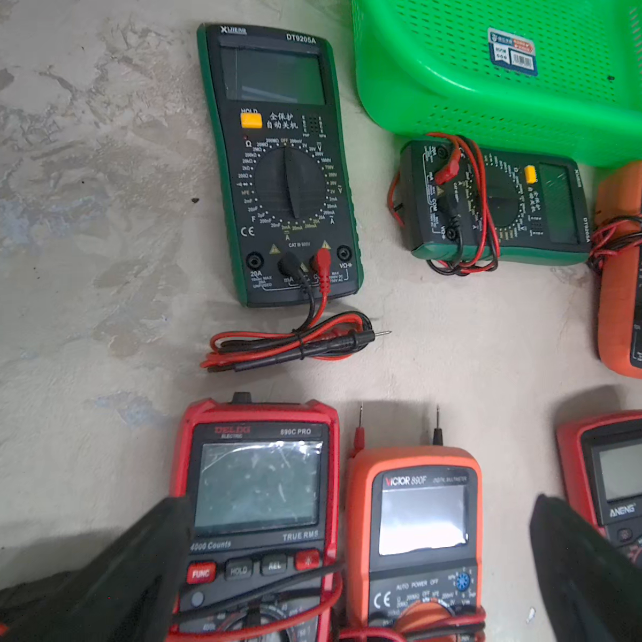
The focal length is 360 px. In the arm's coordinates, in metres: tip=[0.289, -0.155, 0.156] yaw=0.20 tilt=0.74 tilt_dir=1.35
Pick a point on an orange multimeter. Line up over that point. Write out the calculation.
Orange multimeter: pixel (413, 498)
Where the gripper would land: (298, 454)
Error right in the picture ≈ 0.066 m
Error up in the picture ≈ -0.026 m
Picture right, in the arm's axes = (cos(yaw), sin(yaw)) = (cos(0.20), sin(0.20)) = (0.980, 0.199)
Picture up, in the arm's axes = (-sin(yaw), cos(yaw)) = (-0.199, 0.980)
Move = error right × picture right + error up × picture up = 0.066 × (0.980, 0.199) + (-0.026) × (-0.199, 0.980) = (0.070, -0.012) m
Goal = tip + move = (0.289, -0.155) + (0.070, -0.012) = (0.359, -0.167) m
Distance to move = √(0.070² + (-0.012)²) = 0.071 m
Already lined up (within 0.02 m)? 0.071 ≥ 0.02, so no
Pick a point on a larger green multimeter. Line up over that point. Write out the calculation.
Larger green multimeter: pixel (267, 70)
Where the gripper would land: (298, 454)
Error right in the picture ≈ -0.024 m
Error up in the picture ≈ 0.216 m
Picture right, in the arm's axes = (cos(yaw), sin(yaw)) = (cos(0.20), sin(0.20)) = (0.980, 0.199)
Picture up, in the arm's axes = (-sin(yaw), cos(yaw)) = (-0.199, 0.980)
Move = error right × picture right + error up × picture up = -0.024 × (0.980, 0.199) + 0.216 × (-0.199, 0.980) = (-0.067, 0.207) m
Goal = tip + move = (0.289, -0.155) + (-0.067, 0.207) = (0.222, 0.052) m
Distance to move = √((-0.067)² + 0.207²) = 0.218 m
Already lined up (within 0.02 m)? 0.218 ≥ 0.02, so no
